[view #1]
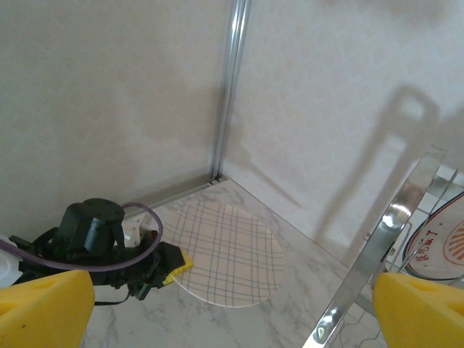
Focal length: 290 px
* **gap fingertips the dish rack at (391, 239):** 23.1 cm.
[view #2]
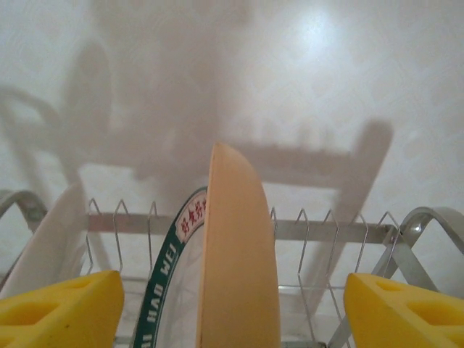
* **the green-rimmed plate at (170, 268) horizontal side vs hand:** Left.
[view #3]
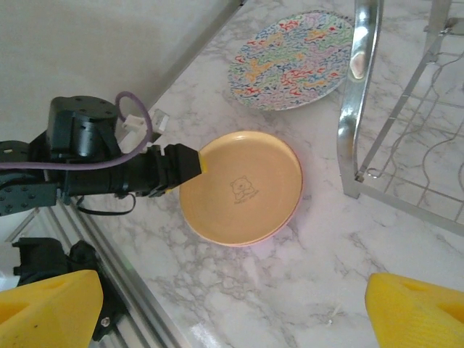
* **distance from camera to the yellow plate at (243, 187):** 47.2 cm.
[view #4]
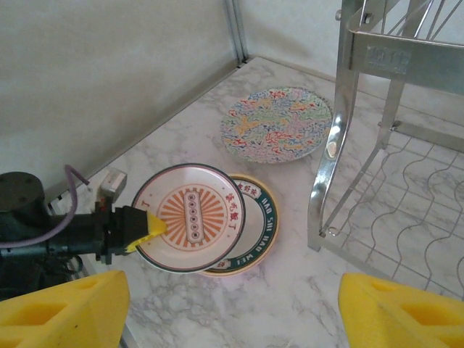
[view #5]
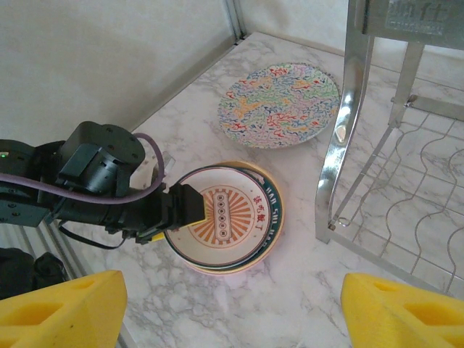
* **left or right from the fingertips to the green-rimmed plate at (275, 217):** Right.
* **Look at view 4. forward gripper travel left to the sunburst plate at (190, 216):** 31.1 cm.
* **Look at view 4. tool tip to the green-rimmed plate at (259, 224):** 42.2 cm.
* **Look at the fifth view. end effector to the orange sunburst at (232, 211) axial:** 34.3 cm.
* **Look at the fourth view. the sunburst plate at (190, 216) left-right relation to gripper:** Left.
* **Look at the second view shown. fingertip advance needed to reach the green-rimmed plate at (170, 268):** 12.5 cm.
